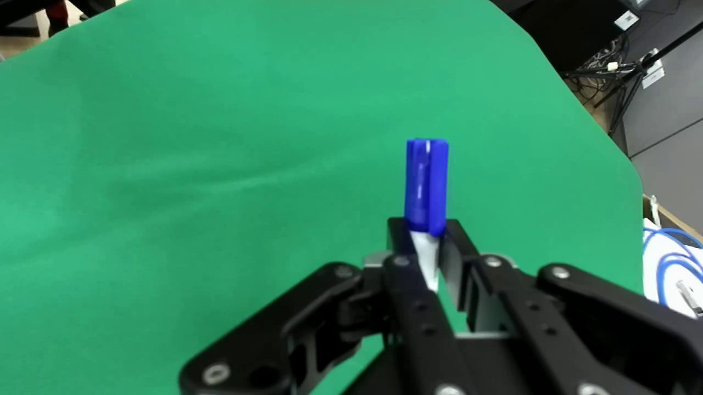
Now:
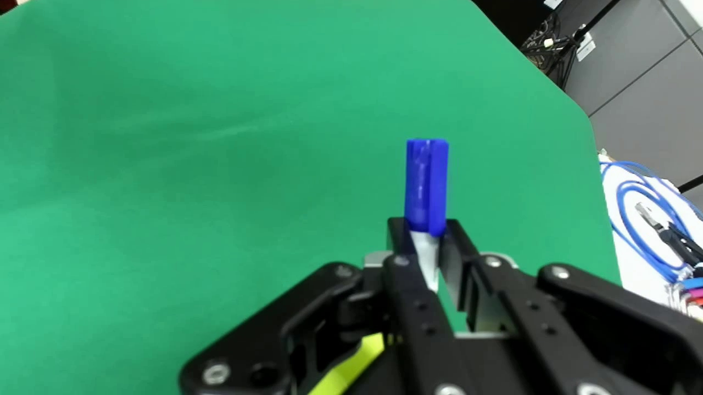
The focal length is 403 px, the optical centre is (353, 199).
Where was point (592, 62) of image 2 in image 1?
[659, 92]
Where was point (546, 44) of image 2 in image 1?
[609, 67]
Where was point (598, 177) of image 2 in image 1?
[639, 250]
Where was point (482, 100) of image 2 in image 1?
[523, 153]
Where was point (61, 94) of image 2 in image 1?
[84, 134]
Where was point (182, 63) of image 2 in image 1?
[210, 103]
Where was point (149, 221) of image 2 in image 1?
[149, 282]
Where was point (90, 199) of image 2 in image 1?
[94, 253]
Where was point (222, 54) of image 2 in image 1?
[253, 93]
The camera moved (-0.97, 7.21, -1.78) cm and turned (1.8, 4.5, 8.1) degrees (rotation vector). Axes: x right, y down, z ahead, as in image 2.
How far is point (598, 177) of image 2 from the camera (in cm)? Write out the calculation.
Same point in image 1: (639, 250)
Lens distortion: small
With the camera's turn undone = (639, 250) rotated by (-1.8, -4.5, -8.1) degrees = (600, 223)
Disparity in y = 223 - 177 = 46 px
Pixels from centre = 223 - 199 = 24 px
Depth = (focal length * move down - pixels from centre * move ahead) / disparity = (403 * 7.21 - 24 * (-1.78)) / 46 = (2905.63 - (-42.72)) / 46 = 2948.35 / 46 = 64.1 cm
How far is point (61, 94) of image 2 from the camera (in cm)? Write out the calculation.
Same point in image 1: (84, 134)
Lens distortion: small
With the camera's turn undone = (84, 134) rotated by (-1.8, -4.5, -8.1) degrees = (31, 186)
Disparity in y = 186 - 94 = 92 px
Pixels from centre = 186 - 199 = -13 px
Depth = (focal length * move down - pixels from centre * move ahead) / disparity = (403 * 7.21 - (-13) * (-1.78)) / 92 = (2905.63 - 23.14) / 92 = 2882.49 / 92 = 31.3 cm
